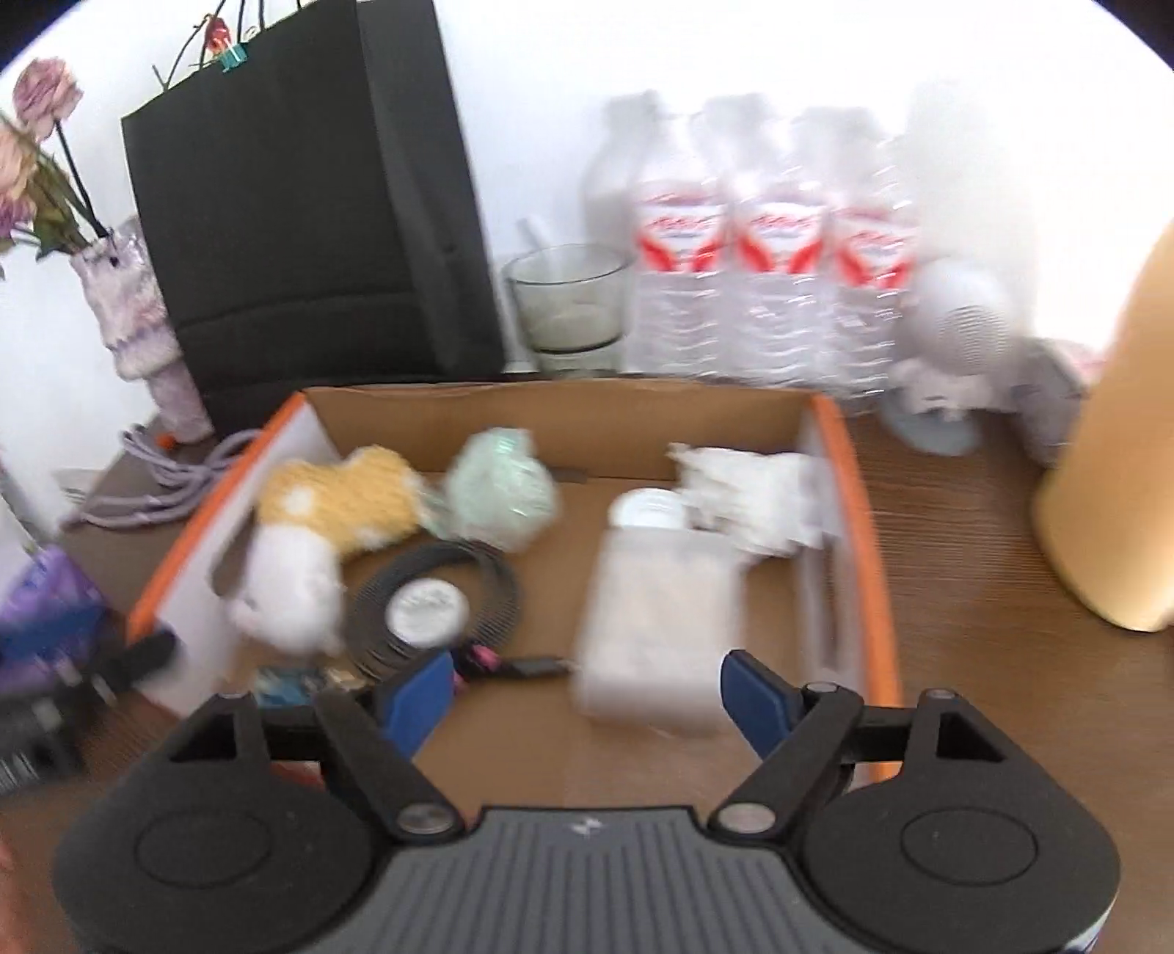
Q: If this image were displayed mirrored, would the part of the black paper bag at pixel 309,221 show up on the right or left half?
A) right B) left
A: A)
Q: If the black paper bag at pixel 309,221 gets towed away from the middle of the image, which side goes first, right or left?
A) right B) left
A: B)
